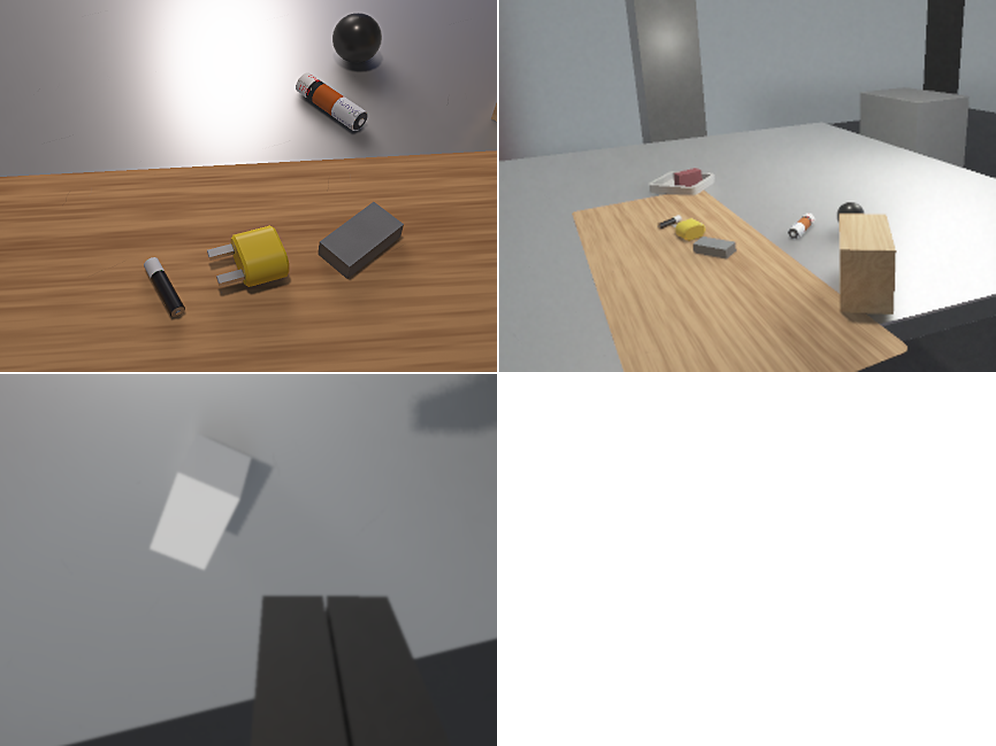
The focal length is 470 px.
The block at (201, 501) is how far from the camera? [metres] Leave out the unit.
0.231

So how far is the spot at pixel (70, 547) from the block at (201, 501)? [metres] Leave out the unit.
0.134

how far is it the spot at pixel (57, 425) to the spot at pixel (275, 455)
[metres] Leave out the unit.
0.119

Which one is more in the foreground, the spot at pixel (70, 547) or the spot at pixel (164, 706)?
spot at pixel (70, 547)

